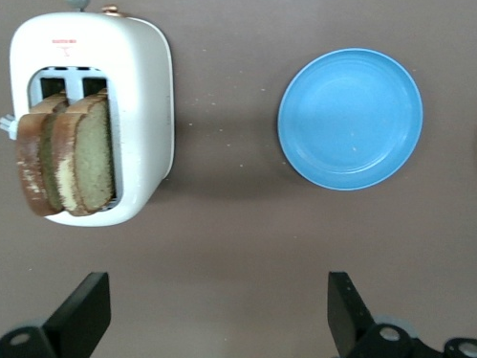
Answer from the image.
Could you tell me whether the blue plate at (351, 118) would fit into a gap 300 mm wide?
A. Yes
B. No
A
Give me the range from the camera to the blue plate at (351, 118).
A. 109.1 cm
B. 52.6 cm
B
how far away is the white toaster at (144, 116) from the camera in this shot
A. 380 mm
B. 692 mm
A
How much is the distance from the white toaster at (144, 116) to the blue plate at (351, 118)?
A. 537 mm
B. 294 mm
B
